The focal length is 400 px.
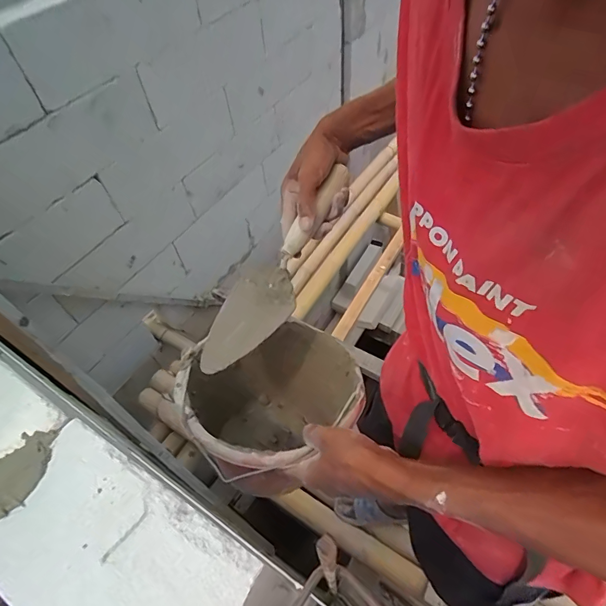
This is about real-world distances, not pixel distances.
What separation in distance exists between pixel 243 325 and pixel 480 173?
370mm

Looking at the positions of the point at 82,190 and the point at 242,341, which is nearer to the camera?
the point at 242,341

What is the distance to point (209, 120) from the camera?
1506 millimetres

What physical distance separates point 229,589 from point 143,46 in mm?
1396

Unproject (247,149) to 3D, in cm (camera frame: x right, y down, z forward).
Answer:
(-23.8, -65.5, 170.9)

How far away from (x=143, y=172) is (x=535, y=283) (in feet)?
4.506

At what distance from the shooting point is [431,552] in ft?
2.321

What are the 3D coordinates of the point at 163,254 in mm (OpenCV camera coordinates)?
(-527, -184, 1509)

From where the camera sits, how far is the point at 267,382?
64.5cm

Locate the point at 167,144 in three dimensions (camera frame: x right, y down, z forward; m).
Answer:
(-0.470, -0.548, 1.381)

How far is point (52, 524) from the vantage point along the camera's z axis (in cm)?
26.5

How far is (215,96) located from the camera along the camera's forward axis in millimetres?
1489

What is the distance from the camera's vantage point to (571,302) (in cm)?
16.6

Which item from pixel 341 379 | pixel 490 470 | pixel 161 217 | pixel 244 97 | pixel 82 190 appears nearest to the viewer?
pixel 490 470

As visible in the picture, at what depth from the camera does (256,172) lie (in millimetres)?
1803

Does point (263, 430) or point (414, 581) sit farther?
point (414, 581)

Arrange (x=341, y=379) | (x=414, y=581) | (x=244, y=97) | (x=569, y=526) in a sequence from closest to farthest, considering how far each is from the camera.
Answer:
(x=569, y=526) → (x=341, y=379) → (x=414, y=581) → (x=244, y=97)

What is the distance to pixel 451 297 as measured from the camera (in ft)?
0.755

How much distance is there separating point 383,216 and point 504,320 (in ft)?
6.151

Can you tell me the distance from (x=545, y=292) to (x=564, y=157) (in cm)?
5.9

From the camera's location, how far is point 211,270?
1767mm

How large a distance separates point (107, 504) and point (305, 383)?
0.389 m

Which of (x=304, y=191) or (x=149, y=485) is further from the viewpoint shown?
(x=304, y=191)
